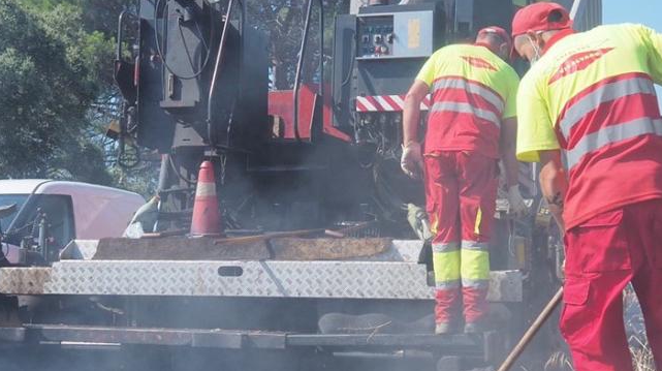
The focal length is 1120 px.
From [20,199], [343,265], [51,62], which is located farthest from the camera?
[51,62]

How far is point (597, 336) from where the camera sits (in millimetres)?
3436

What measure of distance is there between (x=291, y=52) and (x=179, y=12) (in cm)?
584

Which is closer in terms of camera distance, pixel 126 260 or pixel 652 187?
pixel 652 187

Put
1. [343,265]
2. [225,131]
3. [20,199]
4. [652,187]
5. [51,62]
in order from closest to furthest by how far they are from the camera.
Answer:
[652,187] → [343,265] → [225,131] → [20,199] → [51,62]

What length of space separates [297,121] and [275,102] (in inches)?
28.0

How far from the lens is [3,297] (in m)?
6.13

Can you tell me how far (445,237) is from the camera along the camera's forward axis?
17.3 feet

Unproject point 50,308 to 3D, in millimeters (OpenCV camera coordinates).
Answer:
(-1575, 689, 6264)

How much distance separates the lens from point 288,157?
6887 mm

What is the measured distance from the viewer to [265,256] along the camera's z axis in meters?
5.70

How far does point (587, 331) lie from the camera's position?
136 inches

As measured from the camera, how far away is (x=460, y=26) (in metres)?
6.44

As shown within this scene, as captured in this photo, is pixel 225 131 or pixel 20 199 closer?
pixel 225 131

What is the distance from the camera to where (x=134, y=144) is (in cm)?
670

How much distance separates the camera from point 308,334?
17.8 ft

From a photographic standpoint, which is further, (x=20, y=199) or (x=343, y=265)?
(x=20, y=199)

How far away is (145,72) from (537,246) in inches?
97.9

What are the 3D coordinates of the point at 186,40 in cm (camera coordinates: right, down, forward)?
(-81, -81, 628)

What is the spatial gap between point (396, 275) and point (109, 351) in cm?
167

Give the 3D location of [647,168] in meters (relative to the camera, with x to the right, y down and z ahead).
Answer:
(0.98, -0.05, 3.48)

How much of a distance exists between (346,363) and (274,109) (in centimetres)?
232

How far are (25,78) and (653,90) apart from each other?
15332 millimetres
